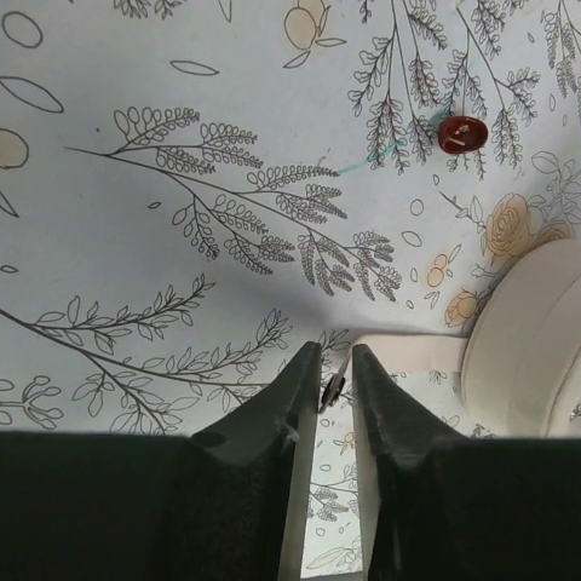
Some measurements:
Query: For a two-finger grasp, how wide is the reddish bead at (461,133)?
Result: 1.1 cm
